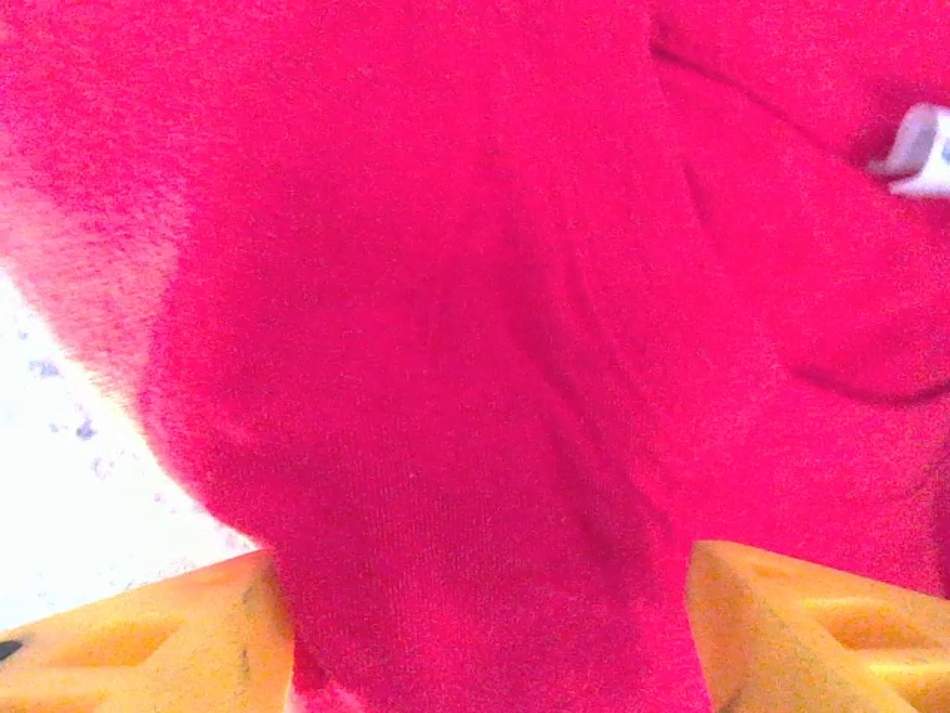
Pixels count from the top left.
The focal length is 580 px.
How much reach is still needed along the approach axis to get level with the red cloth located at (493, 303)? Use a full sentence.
Moving straight along its axis, the tool tip reaches the level of the red cloth located at (493, 303) after 2 centimeters.
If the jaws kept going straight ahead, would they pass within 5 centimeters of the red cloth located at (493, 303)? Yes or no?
yes
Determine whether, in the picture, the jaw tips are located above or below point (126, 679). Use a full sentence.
In the picture, the jaw tips are above point (126, 679).
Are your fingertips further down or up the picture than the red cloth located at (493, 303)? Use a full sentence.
In the picture, the fingertips appear further down.
